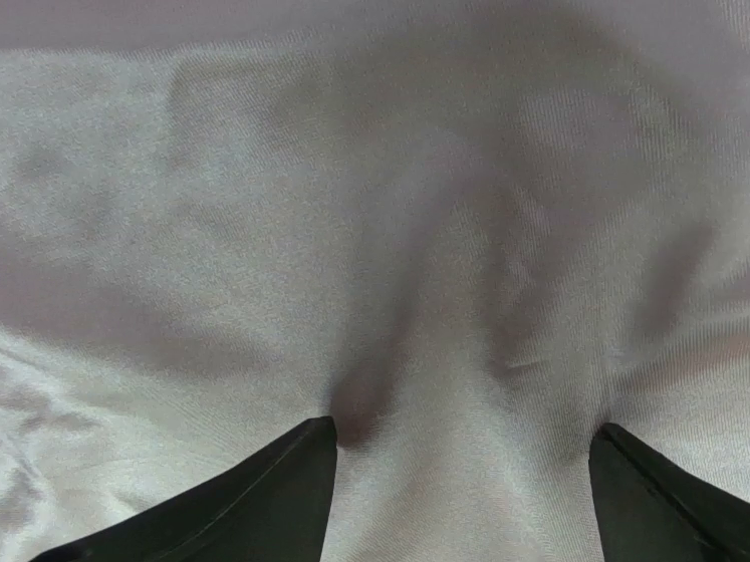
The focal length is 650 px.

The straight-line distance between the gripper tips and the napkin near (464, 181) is 58 mm.
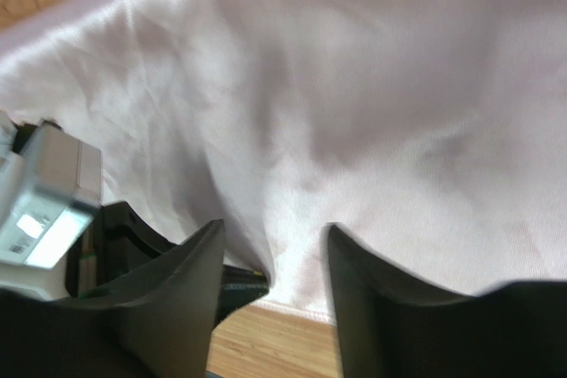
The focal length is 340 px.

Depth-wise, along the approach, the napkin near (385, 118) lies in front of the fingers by 45 mm.
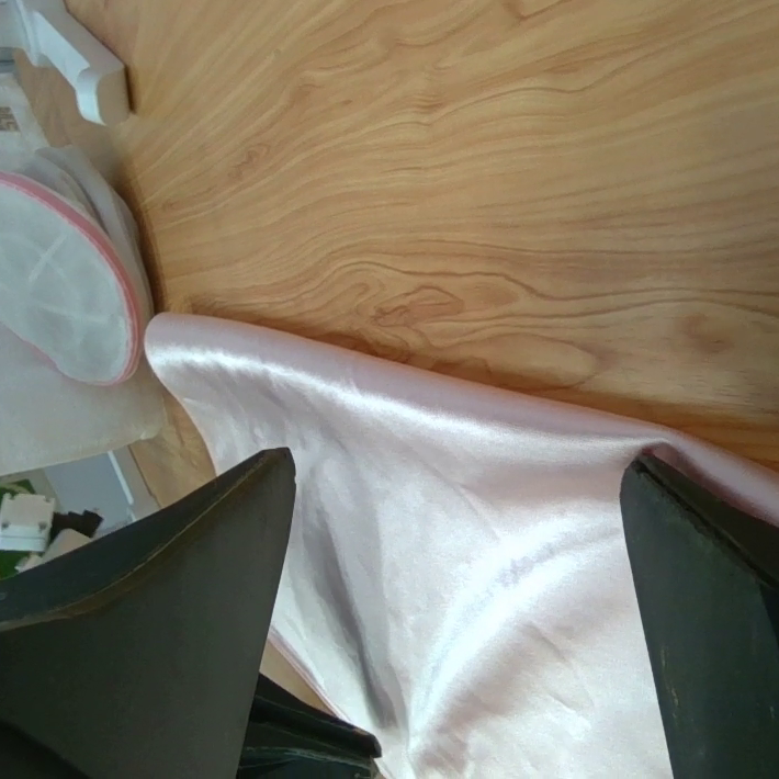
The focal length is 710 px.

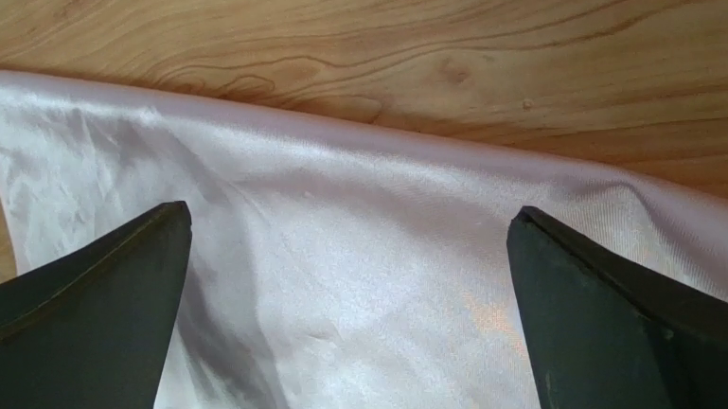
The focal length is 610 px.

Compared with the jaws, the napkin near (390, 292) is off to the right.
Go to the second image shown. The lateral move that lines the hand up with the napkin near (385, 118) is 52 mm right.
